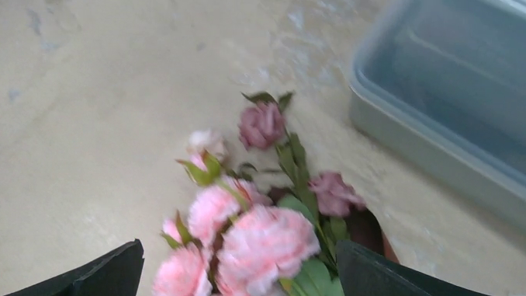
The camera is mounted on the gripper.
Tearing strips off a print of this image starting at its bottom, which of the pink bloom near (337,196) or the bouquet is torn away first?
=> The bouquet.
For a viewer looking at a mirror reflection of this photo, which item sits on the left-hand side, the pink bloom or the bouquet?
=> The pink bloom.
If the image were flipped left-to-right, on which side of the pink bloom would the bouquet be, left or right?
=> Right.
